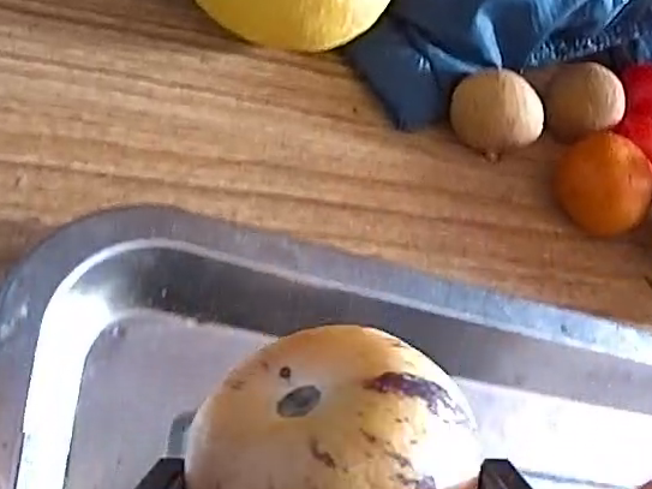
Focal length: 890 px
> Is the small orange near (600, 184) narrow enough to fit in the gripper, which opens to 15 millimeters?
no
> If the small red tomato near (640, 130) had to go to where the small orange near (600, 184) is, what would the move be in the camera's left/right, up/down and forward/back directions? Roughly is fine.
left 21 millimeters; down 21 millimeters; back 20 millimeters
